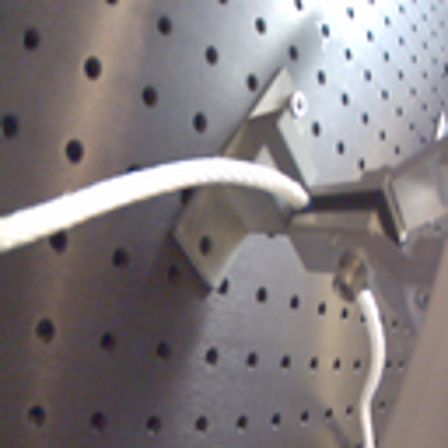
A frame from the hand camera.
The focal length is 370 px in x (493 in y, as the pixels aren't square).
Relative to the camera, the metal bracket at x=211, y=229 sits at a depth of 15.4 centimetres.
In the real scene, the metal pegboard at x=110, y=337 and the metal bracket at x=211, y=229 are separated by 5.3 centimetres, point to point.
